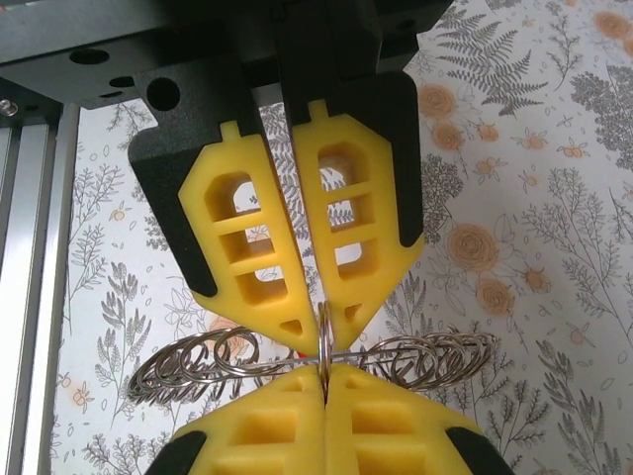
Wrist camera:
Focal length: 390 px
* **jaw alignment to the wallpaper:** 204 mm to the right, then 51 mm up.
* **the wallpaper depth along approach from the gripper tips:** 336 mm.
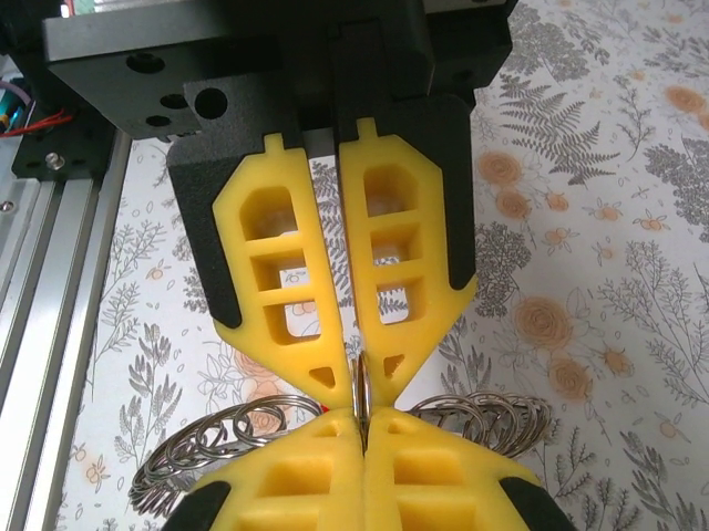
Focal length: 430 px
* **the wallpaper depth along approach from the gripper tips:** 194 mm.
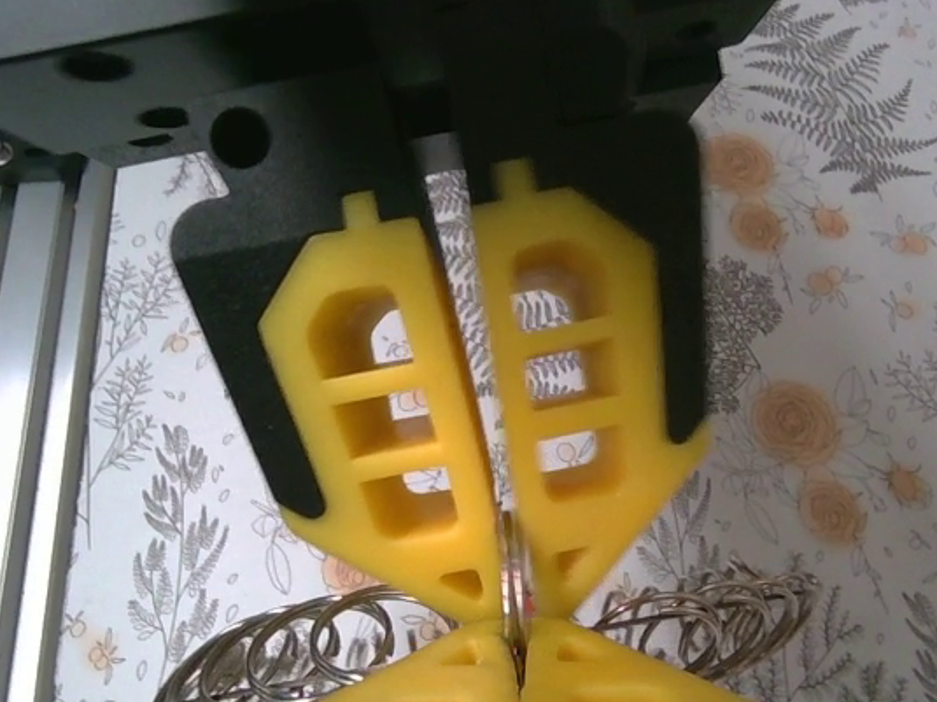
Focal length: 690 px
* **the wallpaper depth along approach from the gripper tips:** 336 mm.
